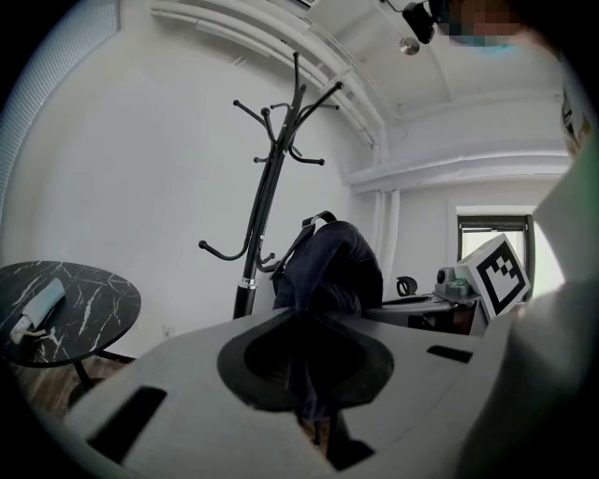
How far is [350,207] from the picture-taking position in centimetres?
165.5

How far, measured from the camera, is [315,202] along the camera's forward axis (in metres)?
1.308

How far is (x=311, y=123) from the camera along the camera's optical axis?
1.236 metres

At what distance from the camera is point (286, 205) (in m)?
1.119

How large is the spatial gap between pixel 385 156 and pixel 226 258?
171.8cm

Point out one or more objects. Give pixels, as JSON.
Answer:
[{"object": "bag", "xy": [328, 272]}]

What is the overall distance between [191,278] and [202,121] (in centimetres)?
105.3

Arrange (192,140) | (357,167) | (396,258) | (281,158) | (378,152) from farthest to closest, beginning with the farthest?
(357,167), (378,152), (396,258), (192,140), (281,158)

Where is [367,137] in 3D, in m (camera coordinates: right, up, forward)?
(0.921, 1.372, 1.576)

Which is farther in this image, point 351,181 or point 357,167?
point 357,167

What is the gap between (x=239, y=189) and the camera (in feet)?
2.917

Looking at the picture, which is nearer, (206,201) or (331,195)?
(206,201)

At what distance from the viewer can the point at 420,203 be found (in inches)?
49.29

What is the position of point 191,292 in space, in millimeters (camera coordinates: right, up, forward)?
(-675, -337, 724)

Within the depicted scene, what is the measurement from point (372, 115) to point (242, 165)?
1.601m

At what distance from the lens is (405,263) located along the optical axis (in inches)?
49.14

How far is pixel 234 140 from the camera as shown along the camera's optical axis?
0.835 metres

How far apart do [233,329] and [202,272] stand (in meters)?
0.922
